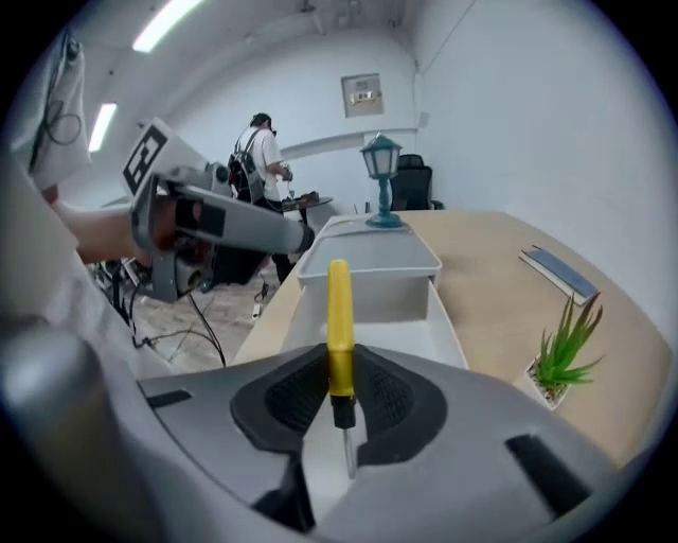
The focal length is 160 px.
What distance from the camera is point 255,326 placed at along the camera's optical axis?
252mm

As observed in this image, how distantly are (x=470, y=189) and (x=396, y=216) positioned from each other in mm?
1130

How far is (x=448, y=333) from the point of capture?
0.432ft

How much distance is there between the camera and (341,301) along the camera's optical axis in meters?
0.113

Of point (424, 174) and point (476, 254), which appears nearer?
point (476, 254)

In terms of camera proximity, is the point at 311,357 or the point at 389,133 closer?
the point at 311,357

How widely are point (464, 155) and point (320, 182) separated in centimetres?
169.6

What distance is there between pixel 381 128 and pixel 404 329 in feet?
7.283

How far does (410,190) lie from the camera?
167.2cm

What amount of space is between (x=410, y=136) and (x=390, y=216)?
6.637ft

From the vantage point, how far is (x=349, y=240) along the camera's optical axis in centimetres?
30.0

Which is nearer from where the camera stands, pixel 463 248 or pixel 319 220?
pixel 463 248

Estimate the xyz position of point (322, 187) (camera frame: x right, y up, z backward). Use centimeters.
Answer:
(-24.8, 108.7, -205.2)

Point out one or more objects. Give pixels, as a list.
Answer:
- framed notice (362, 94)

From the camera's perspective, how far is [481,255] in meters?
0.334

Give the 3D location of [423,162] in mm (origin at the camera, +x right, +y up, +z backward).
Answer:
(918, 1149, -1473)

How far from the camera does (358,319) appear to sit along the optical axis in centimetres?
21.9

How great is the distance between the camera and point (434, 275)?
18.6 centimetres
